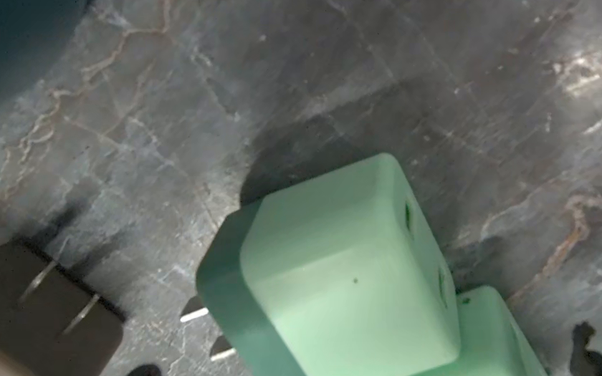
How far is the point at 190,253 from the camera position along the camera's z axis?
5.40 inches

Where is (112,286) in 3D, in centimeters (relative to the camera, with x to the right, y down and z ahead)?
(-5.2, 2.5, 15.0)

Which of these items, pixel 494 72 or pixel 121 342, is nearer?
pixel 494 72

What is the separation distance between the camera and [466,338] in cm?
10.7

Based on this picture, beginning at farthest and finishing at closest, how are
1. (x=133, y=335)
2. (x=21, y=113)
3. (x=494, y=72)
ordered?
1. (x=133, y=335)
2. (x=21, y=113)
3. (x=494, y=72)

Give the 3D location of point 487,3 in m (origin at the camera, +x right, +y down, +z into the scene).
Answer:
(0.037, -0.034, 0.088)

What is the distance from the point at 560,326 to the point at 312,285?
7.2 centimetres

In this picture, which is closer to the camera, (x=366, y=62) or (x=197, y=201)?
(x=366, y=62)

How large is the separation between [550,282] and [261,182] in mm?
75

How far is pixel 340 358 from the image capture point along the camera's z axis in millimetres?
104

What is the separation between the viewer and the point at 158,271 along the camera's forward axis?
5.64 inches

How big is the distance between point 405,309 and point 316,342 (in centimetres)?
2.0

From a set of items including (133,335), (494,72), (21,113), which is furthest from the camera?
(133,335)

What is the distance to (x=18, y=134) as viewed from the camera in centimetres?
13.1

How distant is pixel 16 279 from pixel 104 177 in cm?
3.7

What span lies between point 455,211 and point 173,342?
9.3 cm

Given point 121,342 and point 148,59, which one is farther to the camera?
point 121,342

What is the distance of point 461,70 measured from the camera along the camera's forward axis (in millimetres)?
96

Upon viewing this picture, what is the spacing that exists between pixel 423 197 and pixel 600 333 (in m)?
0.059

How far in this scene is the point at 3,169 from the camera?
13.7cm

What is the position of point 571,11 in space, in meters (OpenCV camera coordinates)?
(0.053, -0.032, 0.084)

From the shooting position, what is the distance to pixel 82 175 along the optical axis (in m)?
0.132

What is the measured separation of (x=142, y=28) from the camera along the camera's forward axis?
10.8 cm
